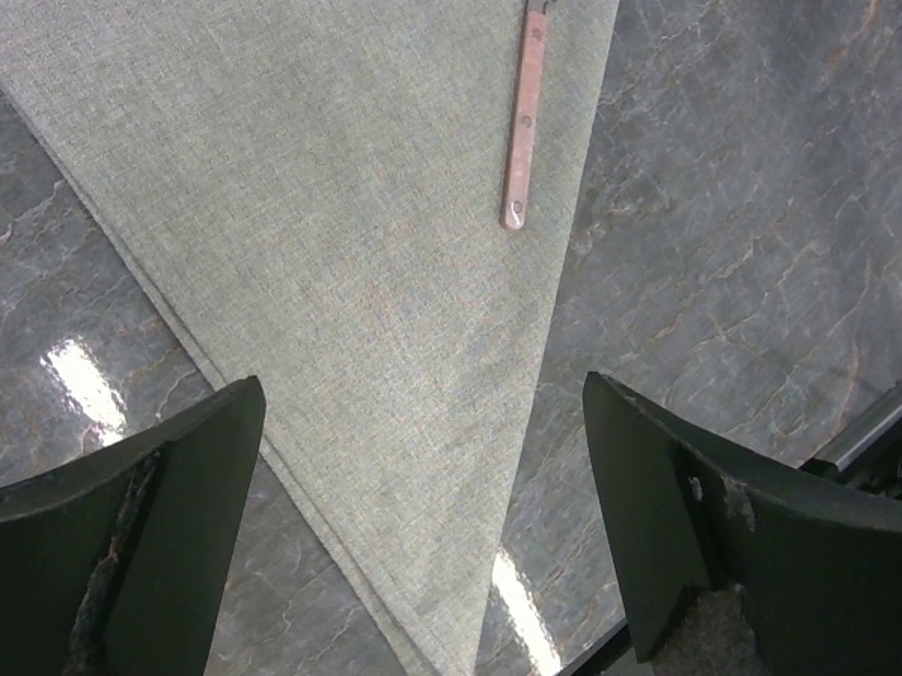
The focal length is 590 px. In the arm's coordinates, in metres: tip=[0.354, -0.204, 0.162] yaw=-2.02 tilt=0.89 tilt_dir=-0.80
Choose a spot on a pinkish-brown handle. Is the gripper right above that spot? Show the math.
Pinkish-brown handle: pixel (535, 21)
Where the gripper would land: (307, 338)
Offset right in the image ≈ 0.122 m
Offset up in the image ≈ 0.166 m
Image right, in the arm's axes = (cos(yaw), sin(yaw)) = (cos(-2.02), sin(-2.02)) = (-0.434, -0.901)
Image up, in the arm's axes = (-sin(yaw), cos(yaw)) = (0.901, -0.434)
Move = offset right × image right + offset up × image up = 0.122 × (-0.434, -0.901) + 0.166 × (0.901, -0.434) = (0.097, -0.182) m
Target = tip + move = (0.354, -0.204) + (0.097, -0.182) = (0.451, -0.386) m
Length of the move = √(0.097² + (-0.182)²) = 0.206 m
Lined up (within 0.02 m)? 0.206 ≥ 0.02, so no
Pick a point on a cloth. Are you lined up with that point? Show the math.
Cloth: pixel (277, 125)
Where the gripper would land: (307, 338)
Offset right in the image ≈ -0.013 m
Offset up in the image ≈ 0.099 m
Image right, in the arm's axes = (cos(yaw), sin(yaw)) = (cos(-2.02), sin(-2.02)) = (-0.434, -0.901)
Image up, in the arm's axes = (-sin(yaw), cos(yaw)) = (0.901, -0.434)
Move = offset right × image right + offset up × image up = -0.013 × (-0.434, -0.901) + 0.099 × (0.901, -0.434) = (0.095, -0.031) m
Target = tip + move = (0.354, -0.204) + (0.095, -0.031) = (0.449, -0.235) m
Length of the move = √(0.095² + (-0.031)²) = 0.100 m
Lined up (within 0.02 m)? 0.100 ≥ 0.02, so no
